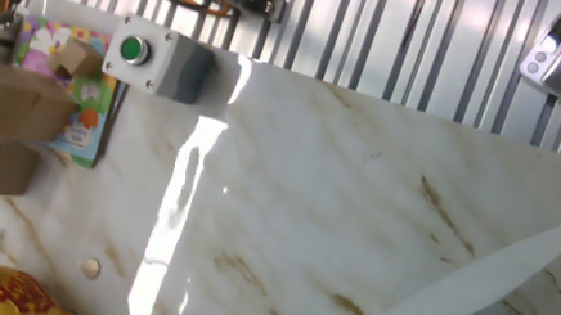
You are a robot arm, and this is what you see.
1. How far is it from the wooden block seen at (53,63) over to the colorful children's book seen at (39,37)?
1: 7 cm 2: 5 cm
2
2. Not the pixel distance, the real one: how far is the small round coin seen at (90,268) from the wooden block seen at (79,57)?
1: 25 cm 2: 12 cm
1
